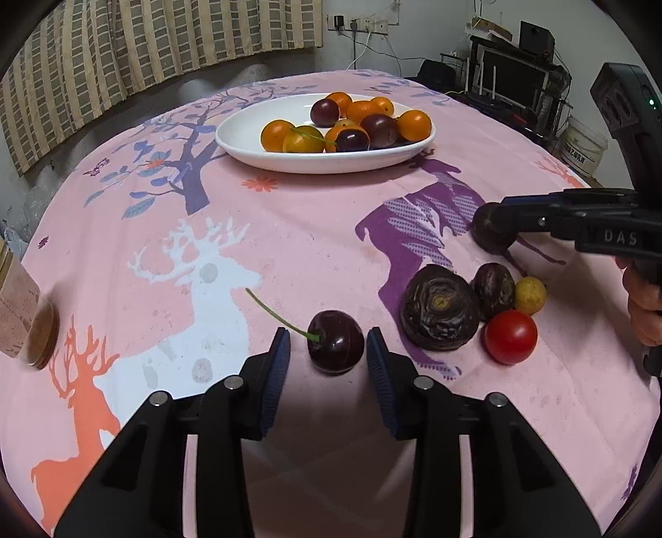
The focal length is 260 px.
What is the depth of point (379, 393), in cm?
9.1
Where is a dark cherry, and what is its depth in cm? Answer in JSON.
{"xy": [336, 354], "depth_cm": 10.6}
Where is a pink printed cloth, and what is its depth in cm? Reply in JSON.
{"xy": [145, 251], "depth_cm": 16.9}
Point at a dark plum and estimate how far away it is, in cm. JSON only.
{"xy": [350, 139], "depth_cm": 17.9}
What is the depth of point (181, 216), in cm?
19.3
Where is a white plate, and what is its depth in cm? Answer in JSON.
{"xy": [238, 135], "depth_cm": 26.3}
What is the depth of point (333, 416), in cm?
10.3
